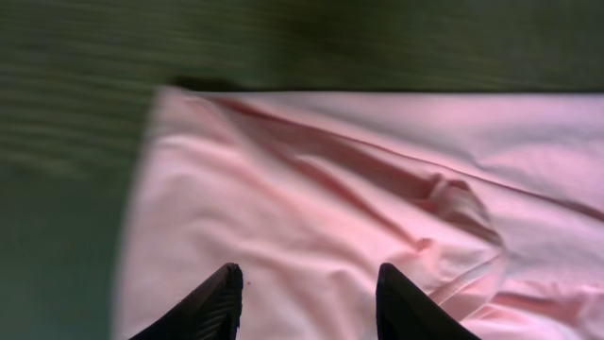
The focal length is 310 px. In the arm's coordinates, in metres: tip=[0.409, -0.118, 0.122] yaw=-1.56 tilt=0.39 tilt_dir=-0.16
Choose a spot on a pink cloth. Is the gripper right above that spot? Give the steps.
Pink cloth: pixel (309, 185)
Going straight down, the gripper lands at: (290, 203)
Error right in the picture ≈ 0.013 m
Error up in the picture ≈ 0.014 m
Picture right, in the arm's axes = (cos(yaw), sin(yaw)) = (cos(-1.56), sin(-1.56)) = (0.011, -1.000)
Picture up, in the arm's axes = (-sin(yaw), cos(yaw)) = (1.000, 0.011)
Move = error right * picture right + error up * picture up = 0.013 * (0.011, -1.000) + 0.014 * (1.000, 0.011) = (0.014, -0.013) m
Target = tip + move = (0.409, -0.118) + (0.014, -0.013) = (0.423, -0.131) m
Length of the move = sqrt(0.014^2 + (-0.013)^2) = 0.019 m
Lined up (within 0.02 m)? 0.019 < 0.02, so yes
